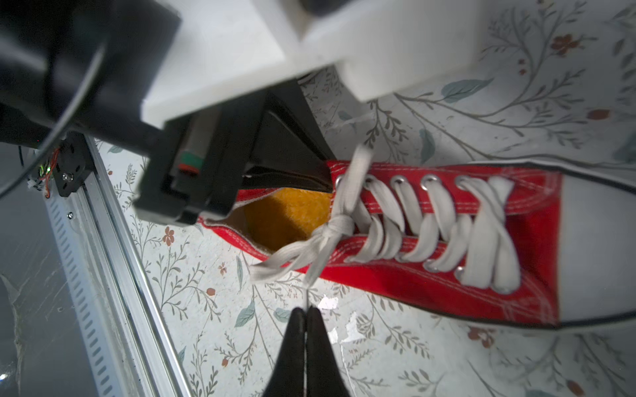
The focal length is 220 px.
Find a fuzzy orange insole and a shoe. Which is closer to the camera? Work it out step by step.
Fuzzy orange insole: pixel (283, 218), depth ≈ 19.7 cm
Shoe: pixel (407, 243), depth ≈ 12.5 cm
Comparison: 12.5 < 19.7
Closer to the camera: shoe
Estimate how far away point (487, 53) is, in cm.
15.9
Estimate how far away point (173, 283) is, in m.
0.241
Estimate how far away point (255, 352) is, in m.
0.200
